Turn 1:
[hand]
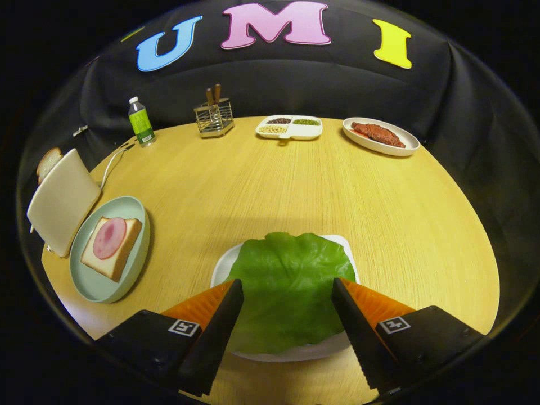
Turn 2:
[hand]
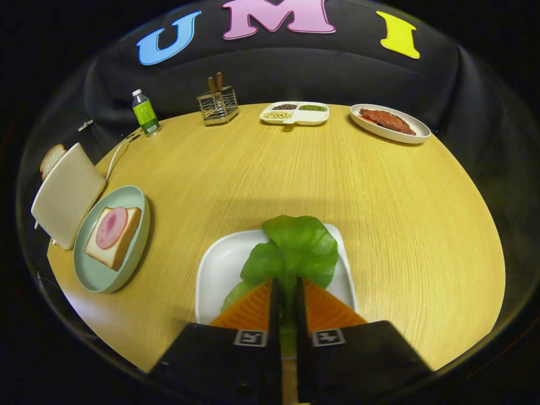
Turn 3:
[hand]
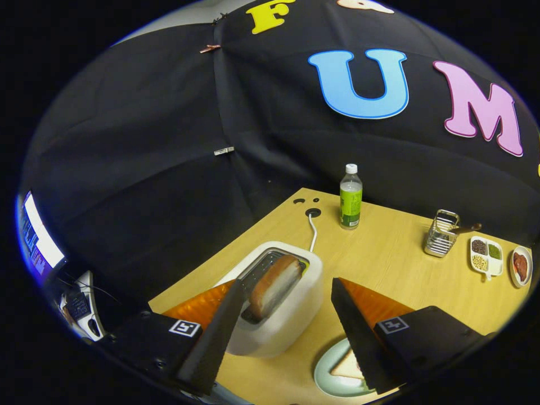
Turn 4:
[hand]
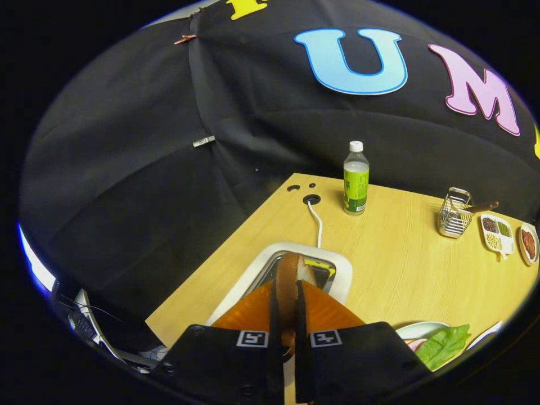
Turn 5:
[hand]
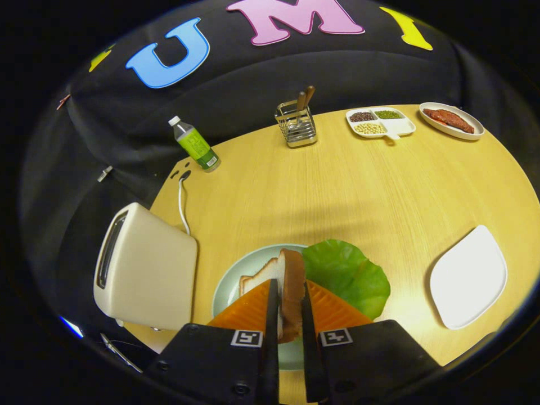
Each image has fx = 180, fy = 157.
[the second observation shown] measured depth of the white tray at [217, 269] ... 6.8 inches
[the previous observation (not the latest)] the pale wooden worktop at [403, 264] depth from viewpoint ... 11.2 inches
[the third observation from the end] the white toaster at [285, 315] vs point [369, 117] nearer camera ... the white toaster at [285, 315]
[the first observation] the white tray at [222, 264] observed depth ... 7.1 inches
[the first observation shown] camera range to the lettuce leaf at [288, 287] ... 5.2 inches
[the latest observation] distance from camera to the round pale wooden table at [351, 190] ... 11.1 inches
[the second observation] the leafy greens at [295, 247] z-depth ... 6.3 inches
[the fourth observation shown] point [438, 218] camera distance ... 13.5 inches
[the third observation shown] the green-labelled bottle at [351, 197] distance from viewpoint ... 18.2 inches
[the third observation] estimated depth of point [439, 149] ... 14.4 inches
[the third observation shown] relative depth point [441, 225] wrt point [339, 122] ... -9.2 inches
